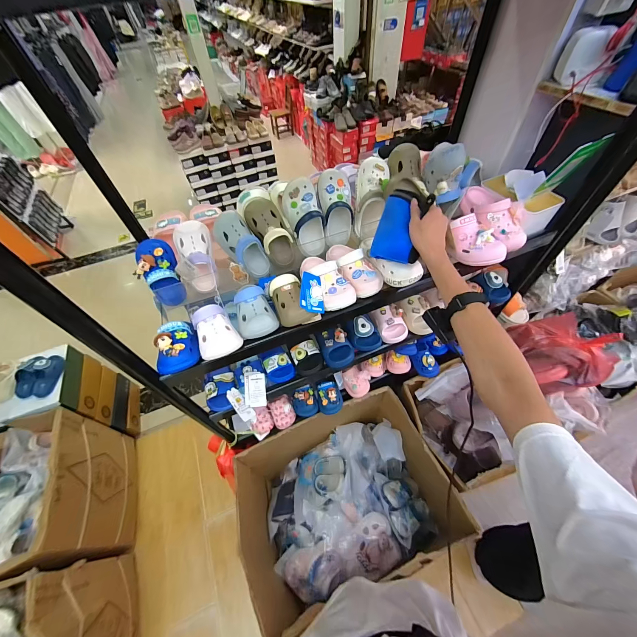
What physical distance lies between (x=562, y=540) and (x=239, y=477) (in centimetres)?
87.6

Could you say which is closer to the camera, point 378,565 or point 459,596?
point 378,565

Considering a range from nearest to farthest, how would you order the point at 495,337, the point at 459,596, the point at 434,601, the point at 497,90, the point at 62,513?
the point at 495,337
the point at 434,601
the point at 497,90
the point at 62,513
the point at 459,596

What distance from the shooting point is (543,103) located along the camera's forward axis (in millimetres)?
693

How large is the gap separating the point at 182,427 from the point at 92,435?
0.452 metres

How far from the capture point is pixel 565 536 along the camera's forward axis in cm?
22.5

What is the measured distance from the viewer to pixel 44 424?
1.275 metres

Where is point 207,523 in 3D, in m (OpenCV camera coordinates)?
(-0.560, 1.032, 1.368)

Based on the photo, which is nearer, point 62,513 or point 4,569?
point 4,569

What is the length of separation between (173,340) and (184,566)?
1463 millimetres

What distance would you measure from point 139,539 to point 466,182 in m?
2.081

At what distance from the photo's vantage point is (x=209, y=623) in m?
1.225

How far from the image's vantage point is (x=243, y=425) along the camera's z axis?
1001 mm

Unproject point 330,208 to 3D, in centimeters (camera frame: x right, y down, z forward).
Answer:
(3.0, -28.5, 70.5)

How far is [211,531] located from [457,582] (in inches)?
45.52

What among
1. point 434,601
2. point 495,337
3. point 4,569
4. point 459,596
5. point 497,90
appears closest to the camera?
point 495,337

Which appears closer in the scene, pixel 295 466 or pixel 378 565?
pixel 378 565

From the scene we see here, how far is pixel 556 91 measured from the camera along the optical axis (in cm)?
65.9

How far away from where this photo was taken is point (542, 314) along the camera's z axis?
1313 millimetres

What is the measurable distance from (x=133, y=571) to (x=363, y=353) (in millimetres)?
1562

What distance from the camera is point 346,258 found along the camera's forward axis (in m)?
0.647

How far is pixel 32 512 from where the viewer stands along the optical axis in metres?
1.132

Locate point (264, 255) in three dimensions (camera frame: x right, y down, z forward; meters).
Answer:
(-0.139, -0.161, 0.700)
